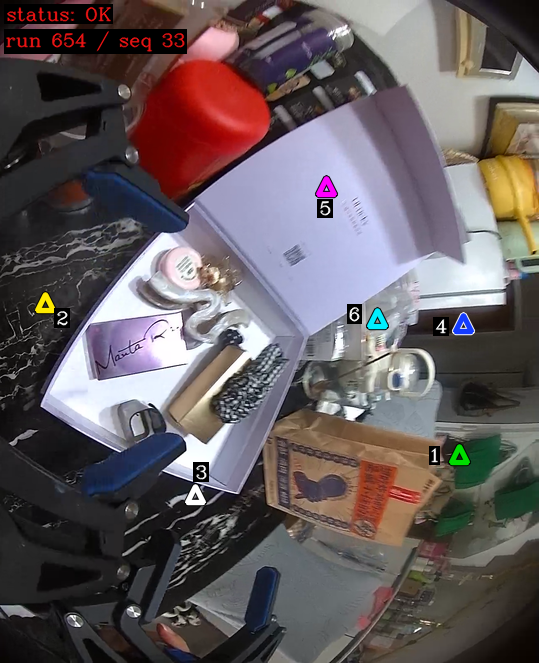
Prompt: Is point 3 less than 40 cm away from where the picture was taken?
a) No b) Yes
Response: b

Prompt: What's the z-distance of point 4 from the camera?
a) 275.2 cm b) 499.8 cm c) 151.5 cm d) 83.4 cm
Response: a

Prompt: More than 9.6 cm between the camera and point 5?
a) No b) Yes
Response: b

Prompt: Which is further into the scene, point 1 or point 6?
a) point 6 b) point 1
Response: b

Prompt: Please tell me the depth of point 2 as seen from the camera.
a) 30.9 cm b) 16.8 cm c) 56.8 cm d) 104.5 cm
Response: b

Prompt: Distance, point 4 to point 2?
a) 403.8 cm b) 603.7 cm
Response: a

